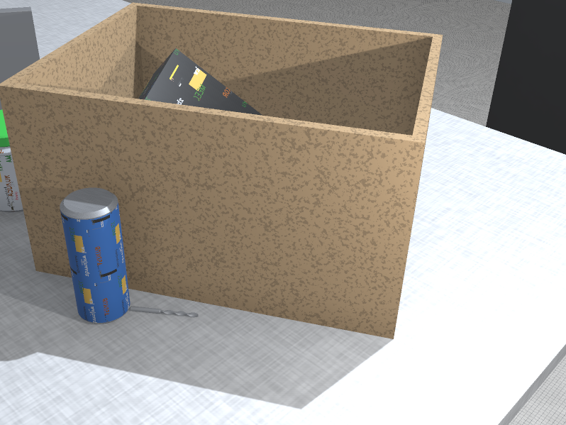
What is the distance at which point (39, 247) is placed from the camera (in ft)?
2.42

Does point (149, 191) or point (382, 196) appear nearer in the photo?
point (382, 196)

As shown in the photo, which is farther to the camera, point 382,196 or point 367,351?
point 367,351

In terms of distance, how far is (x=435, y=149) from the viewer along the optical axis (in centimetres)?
104.2

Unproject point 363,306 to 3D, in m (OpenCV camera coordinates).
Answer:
(0.080, 0.093, 0.670)

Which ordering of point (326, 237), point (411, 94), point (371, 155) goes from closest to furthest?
point (371, 155) → point (326, 237) → point (411, 94)

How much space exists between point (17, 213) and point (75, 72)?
0.21m

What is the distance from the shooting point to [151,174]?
65.1 centimetres

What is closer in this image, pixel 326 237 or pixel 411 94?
pixel 326 237

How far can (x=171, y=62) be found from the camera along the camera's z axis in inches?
31.37

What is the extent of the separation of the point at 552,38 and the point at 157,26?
1436 mm

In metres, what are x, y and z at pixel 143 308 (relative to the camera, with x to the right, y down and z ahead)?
(-0.144, 0.100, 0.703)

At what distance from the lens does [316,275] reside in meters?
0.67

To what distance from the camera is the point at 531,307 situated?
731mm

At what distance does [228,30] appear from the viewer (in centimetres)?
86.3

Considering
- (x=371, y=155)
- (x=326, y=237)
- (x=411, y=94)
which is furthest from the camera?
(x=411, y=94)

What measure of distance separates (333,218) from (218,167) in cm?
11.6

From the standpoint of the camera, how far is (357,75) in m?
0.85

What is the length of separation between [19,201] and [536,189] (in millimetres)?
690

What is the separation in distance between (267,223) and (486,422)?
266 mm

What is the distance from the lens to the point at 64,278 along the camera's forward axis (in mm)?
749

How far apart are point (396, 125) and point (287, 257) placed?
0.980ft

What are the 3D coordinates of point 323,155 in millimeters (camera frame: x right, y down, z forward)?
(36, -50, 594)
